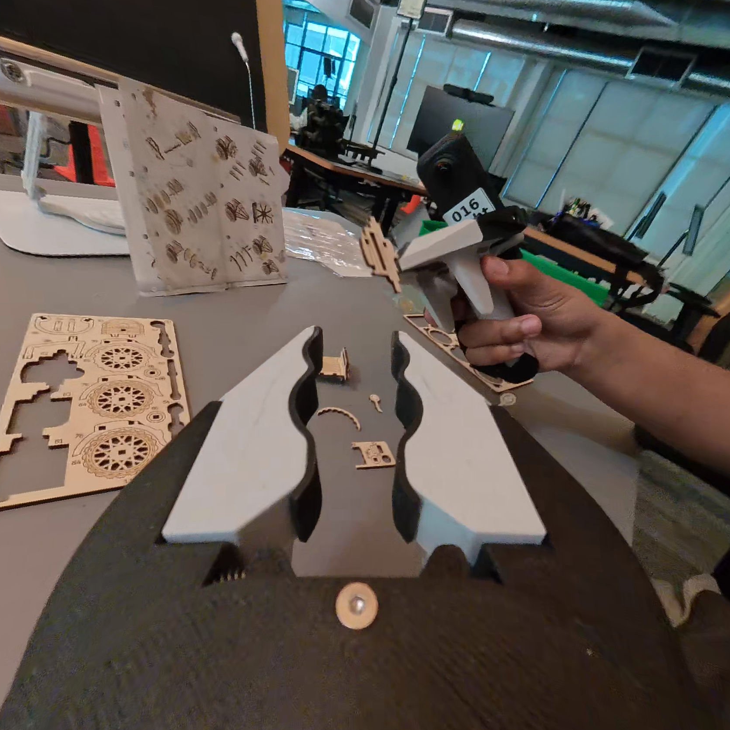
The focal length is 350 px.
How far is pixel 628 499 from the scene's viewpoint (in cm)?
30.8

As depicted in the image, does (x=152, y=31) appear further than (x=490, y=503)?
Yes

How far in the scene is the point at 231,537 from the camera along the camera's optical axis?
2.46 inches

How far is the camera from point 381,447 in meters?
0.260

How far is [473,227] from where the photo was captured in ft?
0.686

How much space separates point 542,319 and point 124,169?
36.5 cm

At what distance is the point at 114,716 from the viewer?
0.040m

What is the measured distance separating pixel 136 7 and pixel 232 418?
409mm

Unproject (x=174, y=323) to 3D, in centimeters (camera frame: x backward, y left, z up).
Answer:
(-30.8, 16.7, 3.6)

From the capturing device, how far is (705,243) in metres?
4.760

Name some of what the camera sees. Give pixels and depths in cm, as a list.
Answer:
- grey table (225, 311): 35.0 cm
- open instruction booklet (198, 202): 34.0 cm
- wheel sheet (89, 405): 20.9 cm

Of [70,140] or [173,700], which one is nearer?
[173,700]

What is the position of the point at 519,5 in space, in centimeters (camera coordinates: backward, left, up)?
(-427.4, -187.7, 434.6)

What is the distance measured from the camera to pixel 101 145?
263.8 centimetres

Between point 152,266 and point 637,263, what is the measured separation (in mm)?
1692

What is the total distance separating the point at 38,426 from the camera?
191 mm

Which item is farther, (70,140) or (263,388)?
(70,140)

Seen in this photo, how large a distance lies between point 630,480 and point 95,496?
1.372 ft
